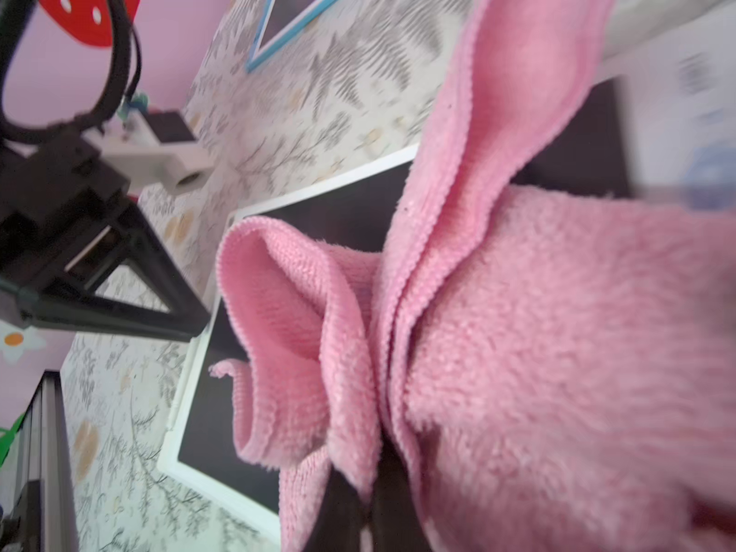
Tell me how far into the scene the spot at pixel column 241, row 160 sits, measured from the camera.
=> Around 27.0 cm.
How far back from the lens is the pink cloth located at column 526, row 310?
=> It's about 6.8 cm away.
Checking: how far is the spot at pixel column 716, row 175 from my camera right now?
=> Roughly 7.5 cm.
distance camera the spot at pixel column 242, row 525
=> About 15.1 cm from the camera.
